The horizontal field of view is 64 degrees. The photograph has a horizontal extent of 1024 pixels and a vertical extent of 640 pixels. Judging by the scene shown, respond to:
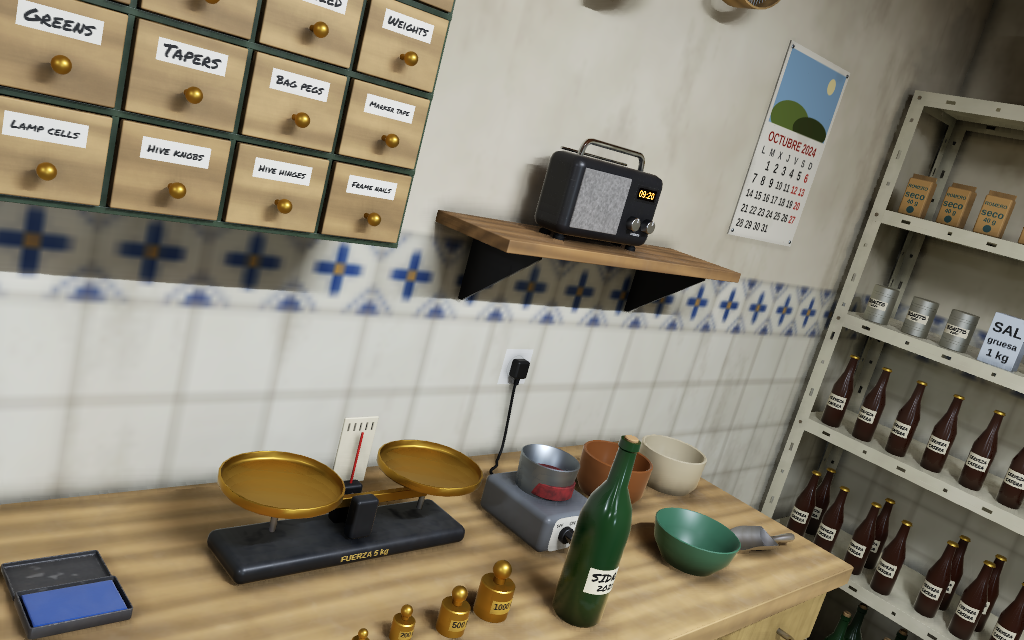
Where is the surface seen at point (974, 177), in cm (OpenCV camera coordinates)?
(147.7, -45.5, 261.4)

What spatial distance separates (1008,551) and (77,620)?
2584 millimetres

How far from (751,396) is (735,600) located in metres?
1.105

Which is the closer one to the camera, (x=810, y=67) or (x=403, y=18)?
(x=403, y=18)

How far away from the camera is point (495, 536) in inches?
55.45

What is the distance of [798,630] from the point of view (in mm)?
1643

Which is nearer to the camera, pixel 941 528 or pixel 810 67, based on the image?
pixel 810 67

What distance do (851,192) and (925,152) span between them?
440 mm

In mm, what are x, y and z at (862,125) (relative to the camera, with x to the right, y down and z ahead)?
(993, -551, 2318)

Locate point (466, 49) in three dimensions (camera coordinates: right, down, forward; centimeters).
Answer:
(-7.6, -45.2, 136.8)

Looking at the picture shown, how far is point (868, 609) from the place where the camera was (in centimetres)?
280.2

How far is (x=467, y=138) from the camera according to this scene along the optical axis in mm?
1432

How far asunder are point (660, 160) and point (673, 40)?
250 mm

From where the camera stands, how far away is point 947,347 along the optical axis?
2.330 metres

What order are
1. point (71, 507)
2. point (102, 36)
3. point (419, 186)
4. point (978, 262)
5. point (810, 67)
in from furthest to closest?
point (978, 262) → point (810, 67) → point (419, 186) → point (71, 507) → point (102, 36)

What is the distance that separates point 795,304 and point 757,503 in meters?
0.722

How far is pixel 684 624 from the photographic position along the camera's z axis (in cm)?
129.5

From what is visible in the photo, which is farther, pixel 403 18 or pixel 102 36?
pixel 403 18

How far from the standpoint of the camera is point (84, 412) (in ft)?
3.804

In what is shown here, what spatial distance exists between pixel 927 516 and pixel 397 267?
212.8 centimetres

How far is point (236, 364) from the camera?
129.0 cm

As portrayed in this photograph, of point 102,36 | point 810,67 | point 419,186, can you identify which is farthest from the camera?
point 810,67

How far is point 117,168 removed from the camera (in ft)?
2.949
